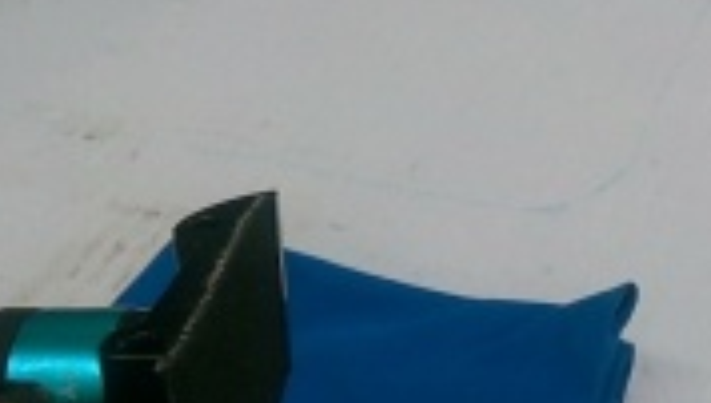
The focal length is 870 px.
### Say the depth of the point at 285,209. Tell me briefly.
Roughly 322 mm from the viewpoint.

### How much distance separates the camera from the point at 13,173? Tell me briefly.
385 mm.

### Looking at this photo, what's the depth of the point at 337,265? Tell me briefly.
About 277 mm from the camera.

### Determine whether the point at 221,97 or the point at 441,289 is closer to the camera. Tell me briefly.
Should be the point at 441,289.

### what is distance of the point at 93,9 to the camera
Tell me briefly.
It's roughly 502 mm from the lens.

### distance from camera to the point at 449,165? Tell me briefly.
Around 320 mm.

### The point at 337,265 from the point at 441,289, distance? Tell me briefly.
Just about 34 mm.

